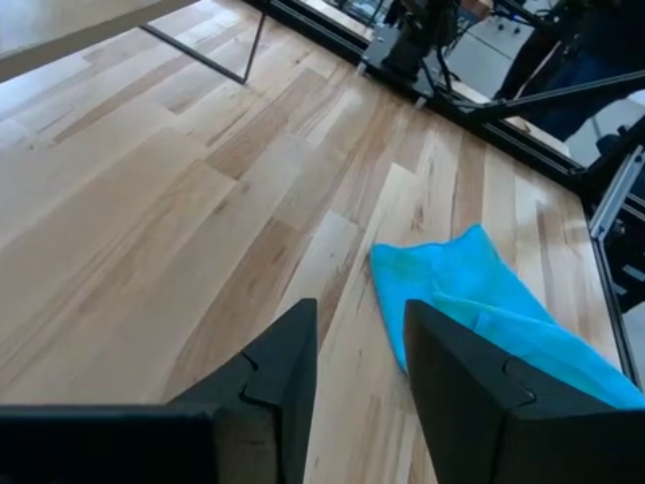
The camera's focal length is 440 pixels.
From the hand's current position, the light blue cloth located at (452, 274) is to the right.
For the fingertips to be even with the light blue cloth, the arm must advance 30 centimetres.
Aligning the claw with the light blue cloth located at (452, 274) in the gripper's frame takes 11 centimetres to the right and 12 centimetres down.
